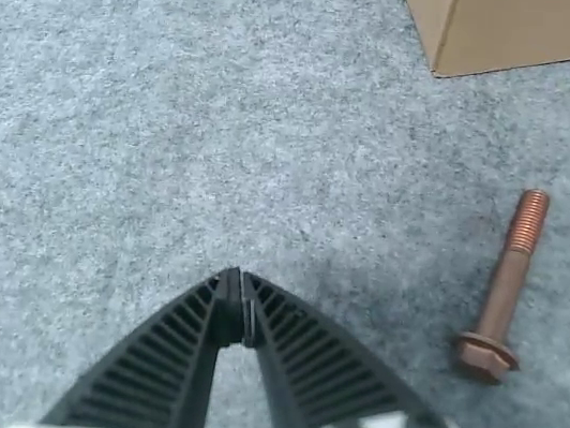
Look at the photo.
Q: What's the depth to the surface at (40, 275)?
A: 7.4 inches
Q: Estimate how far from the lens the surface at (153, 67) is.
A: 9.0 inches
Q: Is the surface at (495, 131) less than 10 inches from the camera? Yes or no?
A: yes
Q: Does the surface at (314, 166) sit beyond the 5 inches mark from the camera? Yes or no?
A: yes
Q: Which is at less depth: the surface at (196, 345) or the surface at (345, 0)?
A: the surface at (196, 345)
Q: Depth reading at the surface at (135, 1)?
A: 9.8 inches
